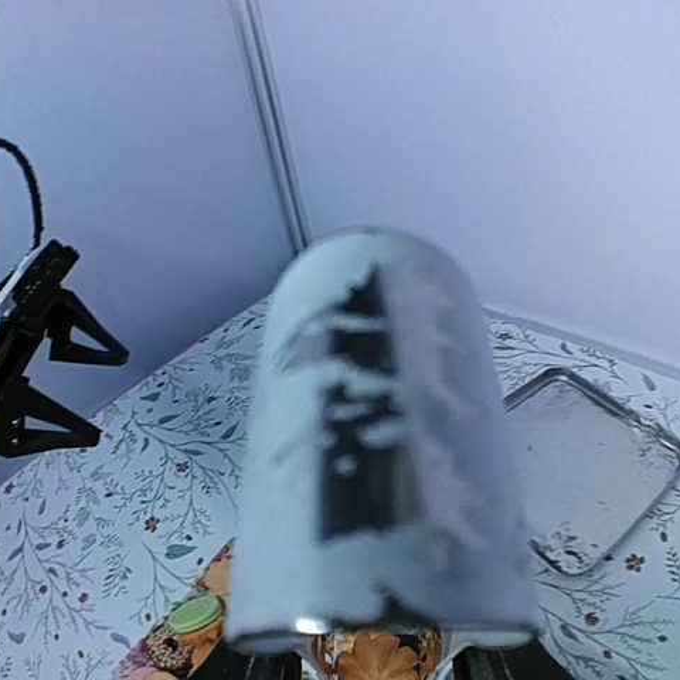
Would a gripper nudging the tray @ column 599, row 463 straight to the image's closest side edge push it left or right? right
Cutting the print down the middle and keeping only the right piece, would you still have most of the tray @ column 599, row 463? yes
